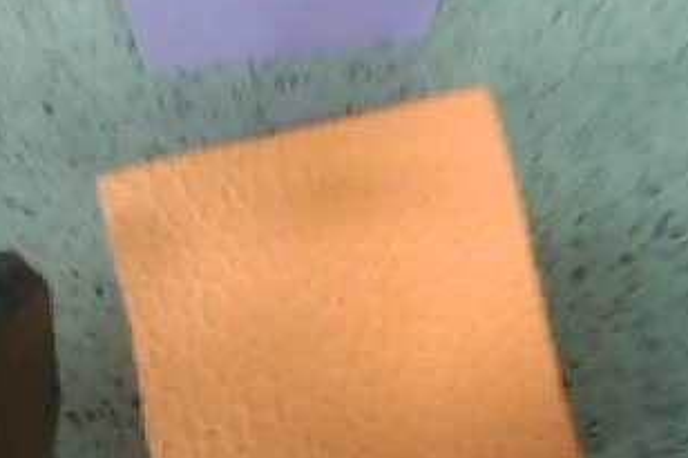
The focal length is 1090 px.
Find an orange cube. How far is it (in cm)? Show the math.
Location: (349, 369)
Endpoints: (141, 393), (543, 299)
Size in the image = sqrt((543 - 141)^2 + (393 - 299)^2) = 413 px
True size: about 5.6 cm
Distance = focal length * true size / size in the image = 1090 * 5.6 / 413 = 14.8 cm
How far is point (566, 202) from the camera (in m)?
0.224
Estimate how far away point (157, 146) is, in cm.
22.2
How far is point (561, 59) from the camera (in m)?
0.235
